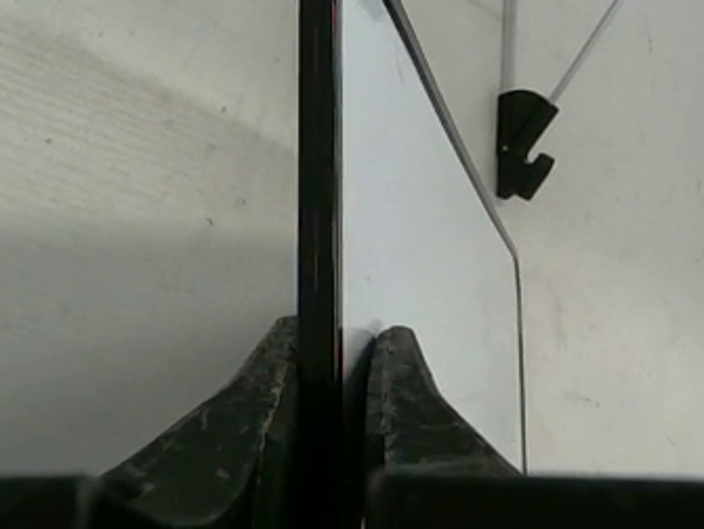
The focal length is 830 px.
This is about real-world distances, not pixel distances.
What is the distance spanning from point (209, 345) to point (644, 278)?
39.2cm

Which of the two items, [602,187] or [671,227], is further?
[671,227]

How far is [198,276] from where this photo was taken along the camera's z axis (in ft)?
1.230

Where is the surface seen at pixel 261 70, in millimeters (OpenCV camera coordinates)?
(-45, -97, 412)

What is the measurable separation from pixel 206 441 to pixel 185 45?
324 mm

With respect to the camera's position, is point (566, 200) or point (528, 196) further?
point (566, 200)

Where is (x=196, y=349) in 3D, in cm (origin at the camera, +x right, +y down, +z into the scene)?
(-6.9, 3.8, 37.1)

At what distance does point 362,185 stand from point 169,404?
25.2 cm

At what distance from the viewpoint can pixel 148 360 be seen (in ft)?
1.163

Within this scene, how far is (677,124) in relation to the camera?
70.7cm

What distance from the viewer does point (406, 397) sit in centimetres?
10.4

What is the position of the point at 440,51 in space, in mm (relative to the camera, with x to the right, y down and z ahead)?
(55, -132, 505)

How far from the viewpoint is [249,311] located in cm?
39.1

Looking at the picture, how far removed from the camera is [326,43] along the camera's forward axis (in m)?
0.120

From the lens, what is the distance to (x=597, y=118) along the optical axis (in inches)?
24.33

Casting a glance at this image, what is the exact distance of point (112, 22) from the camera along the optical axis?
36.1 cm

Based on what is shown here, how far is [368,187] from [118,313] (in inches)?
9.35

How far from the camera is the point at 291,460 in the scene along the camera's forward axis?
91 mm

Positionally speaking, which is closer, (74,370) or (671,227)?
(74,370)

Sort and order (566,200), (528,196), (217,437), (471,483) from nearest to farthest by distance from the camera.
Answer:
(471,483) < (217,437) < (528,196) < (566,200)

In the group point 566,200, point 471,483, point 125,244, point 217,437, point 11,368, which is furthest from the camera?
point 566,200

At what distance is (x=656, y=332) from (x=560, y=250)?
0.443 ft

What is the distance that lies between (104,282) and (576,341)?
1.122ft
